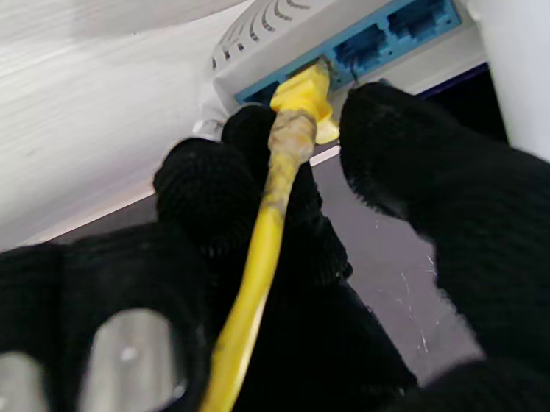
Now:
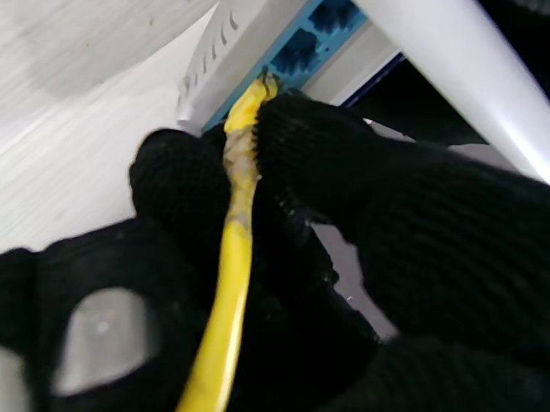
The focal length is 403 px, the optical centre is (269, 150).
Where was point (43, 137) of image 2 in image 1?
[59, 68]
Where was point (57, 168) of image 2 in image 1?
[55, 104]
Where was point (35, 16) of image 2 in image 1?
out of view
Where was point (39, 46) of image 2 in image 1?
out of view
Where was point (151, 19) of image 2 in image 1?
out of view
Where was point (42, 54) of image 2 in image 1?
out of view
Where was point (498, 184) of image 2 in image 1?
on the gripper
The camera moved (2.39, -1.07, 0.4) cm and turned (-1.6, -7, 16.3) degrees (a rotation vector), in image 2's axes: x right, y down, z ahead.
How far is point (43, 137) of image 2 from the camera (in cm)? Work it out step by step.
Match in image 1: (59, 68)
Lens distortion: small
Without the rotation = (59, 68) rotated by (1.6, 7, -16.3) degrees = (102, 114)
Shift in x = 102 - 43 = 59 px
Pixels from centre = 102 - 269 = -167 px
Depth = (focal length * move right - pixels from centre * move ahead) / shift = (403 * 2.39 - (-167) * 0.4) / 59 = (963.17 - (-66.8)) / 59 = 1029.97 / 59 = 17.5 cm
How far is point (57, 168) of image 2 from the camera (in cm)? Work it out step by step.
Match in image 1: (55, 104)
Lens distortion: small
Without the rotation = (55, 104) rotated by (1.6, 7, -16.3) degrees = (108, 148)
Shift in x = 108 - 57 = 51 px
Pixels from centre = 108 - 269 = -161 px
Depth = (focal length * move right - pixels from centre * move ahead) / shift = (403 * 2.39 - (-161) * 0.4) / 51 = (963.17 - (-64.4)) / 51 = 1027.57 / 51 = 20.1 cm
